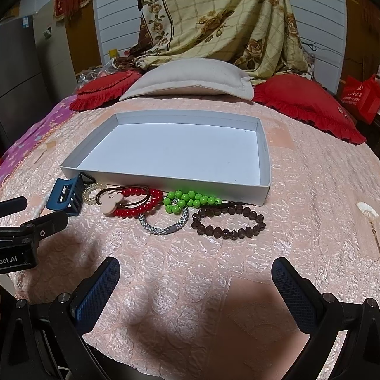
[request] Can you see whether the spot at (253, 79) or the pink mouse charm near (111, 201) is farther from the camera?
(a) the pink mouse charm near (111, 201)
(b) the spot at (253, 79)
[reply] b
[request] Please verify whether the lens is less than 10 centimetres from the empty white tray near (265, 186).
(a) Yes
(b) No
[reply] b
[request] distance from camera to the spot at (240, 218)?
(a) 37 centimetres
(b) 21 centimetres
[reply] b
